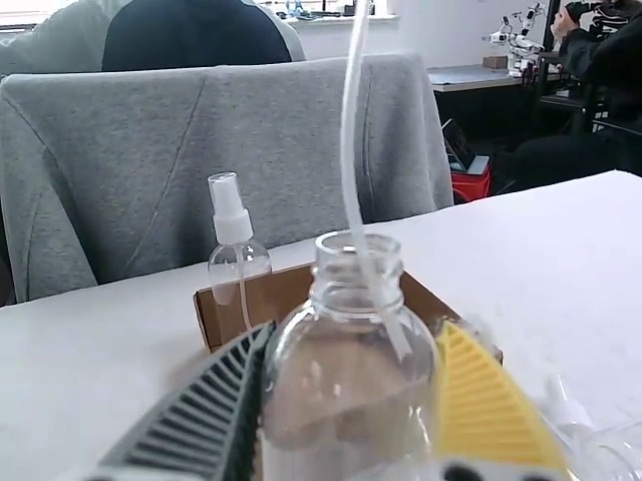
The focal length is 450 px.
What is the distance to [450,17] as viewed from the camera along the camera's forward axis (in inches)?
89.56

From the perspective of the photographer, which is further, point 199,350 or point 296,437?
point 199,350

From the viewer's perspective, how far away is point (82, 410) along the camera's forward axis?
1.059ft

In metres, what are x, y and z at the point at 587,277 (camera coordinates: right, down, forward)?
(0.257, 0.034, 0.442)

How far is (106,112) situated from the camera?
0.45 m

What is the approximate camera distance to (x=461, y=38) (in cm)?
233.1

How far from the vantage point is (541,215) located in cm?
57.3

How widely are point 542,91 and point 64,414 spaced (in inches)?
69.96

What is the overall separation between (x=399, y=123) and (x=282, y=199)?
0.596 ft

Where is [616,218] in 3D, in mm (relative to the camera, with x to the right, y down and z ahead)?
(355, -28, 549)

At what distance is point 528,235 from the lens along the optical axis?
0.53m

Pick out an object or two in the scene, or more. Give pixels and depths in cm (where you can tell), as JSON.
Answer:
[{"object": "grey cloth", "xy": [202, 149], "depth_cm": 47.9}, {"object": "box", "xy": [285, 296]}, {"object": "capped bottle", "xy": [236, 252], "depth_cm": 32.2}, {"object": "tube", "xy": [353, 121]}]

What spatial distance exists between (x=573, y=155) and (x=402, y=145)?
103.9 centimetres

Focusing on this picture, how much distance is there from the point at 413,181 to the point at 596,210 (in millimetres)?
229

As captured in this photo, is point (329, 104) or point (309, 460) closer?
point (309, 460)

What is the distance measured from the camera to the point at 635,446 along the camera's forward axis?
26.7cm

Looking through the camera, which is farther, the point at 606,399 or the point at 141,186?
the point at 141,186

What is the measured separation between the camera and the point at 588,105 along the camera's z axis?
1.45 meters
